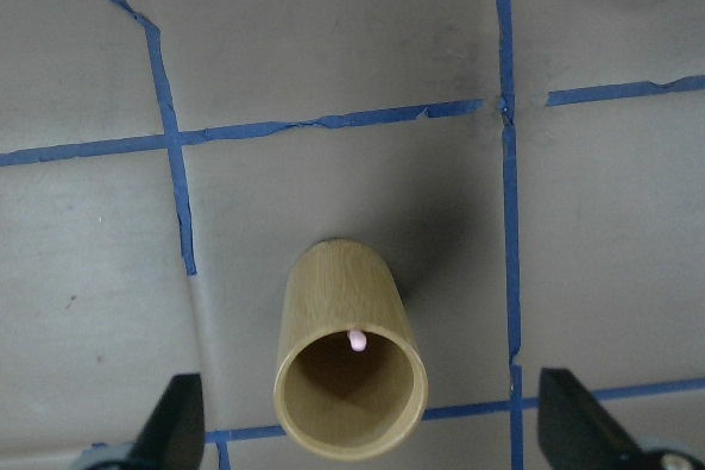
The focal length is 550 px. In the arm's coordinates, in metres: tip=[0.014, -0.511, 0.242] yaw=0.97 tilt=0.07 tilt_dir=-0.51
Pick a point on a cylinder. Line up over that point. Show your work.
Cylinder: at (348, 370)
Where the gripper would land: (342, 210)
Error right in the picture ≈ 0.001 m
Error up in the picture ≈ -0.101 m
Picture right, in the arm's axes = (cos(yaw), sin(yaw)) = (cos(0.97), sin(0.97)) = (0.565, 0.825)
Picture up, in the arm's axes = (-sin(yaw), cos(yaw)) = (-0.825, 0.565)
Move = error right × picture right + error up × picture up = 0.001 × (0.565, 0.825) + (-0.101) × (-0.825, 0.565) = (0.084, -0.056) m
Goal = tip + move = (0.014, -0.511) + (0.084, -0.056) = (0.098, -0.567) m
Length of the move = √(0.084² + (-0.056)²) = 0.101 m
Lined up to begin with (within 0.02 m)? 0.101 ≥ 0.02, so no
